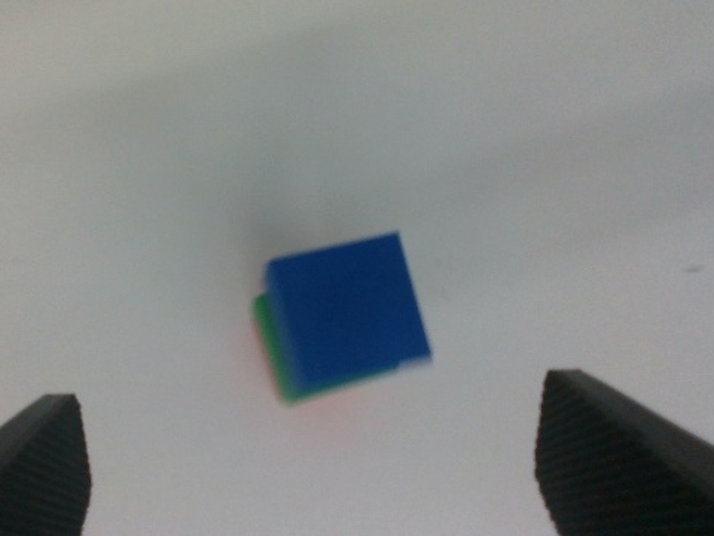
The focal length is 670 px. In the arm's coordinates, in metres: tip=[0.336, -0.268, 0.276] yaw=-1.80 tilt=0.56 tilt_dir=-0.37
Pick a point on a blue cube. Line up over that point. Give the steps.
Blue cube: pixel (336, 305)
Spot straight below the gripper: (257, 403)
Error right in the picture ≈ 0.026 m
Error up in the picture ≈ 0.038 m
Picture right, in the arm's axes = (cos(yaw), sin(yaw)) = (cos(-1.80), sin(-1.80)) = (-0.227, -0.974)
Picture up, in the arm's axes = (-sin(yaw), cos(yaw)) = (0.974, -0.227)
Move = error right × picture right + error up × picture up = 0.026 × (-0.227, -0.974) + 0.038 × (0.974, -0.227) = (0.031, -0.034) m
Goal = tip + move = (0.336, -0.268) + (0.031, -0.034) = (0.367, -0.302) m
Distance to move = √(0.031² + (-0.034)²) = 0.046 m
Lined up already (within 0.02 m)? 0.046 ≥ 0.02, so no
